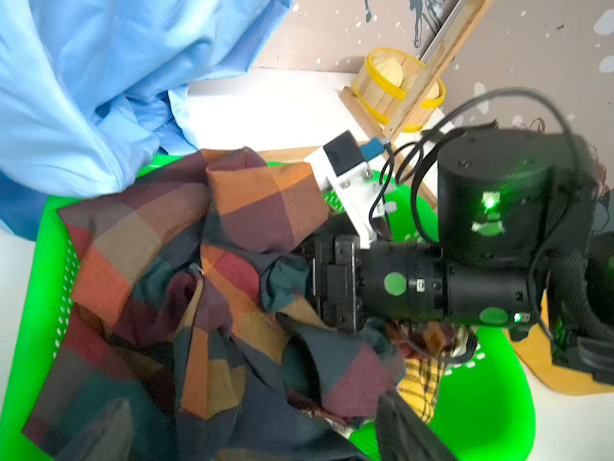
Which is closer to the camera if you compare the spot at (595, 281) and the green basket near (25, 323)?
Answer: green basket near (25, 323)
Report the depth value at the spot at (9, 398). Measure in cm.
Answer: 15.6
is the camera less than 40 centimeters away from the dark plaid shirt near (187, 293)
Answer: Yes
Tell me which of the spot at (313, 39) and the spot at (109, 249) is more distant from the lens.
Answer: spot at (313, 39)
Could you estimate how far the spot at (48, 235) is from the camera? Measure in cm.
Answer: 20.0
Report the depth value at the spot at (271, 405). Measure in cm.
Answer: 19.8
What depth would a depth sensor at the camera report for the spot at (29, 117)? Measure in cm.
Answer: 11.9
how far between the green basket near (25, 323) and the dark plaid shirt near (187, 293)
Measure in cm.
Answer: 10.0
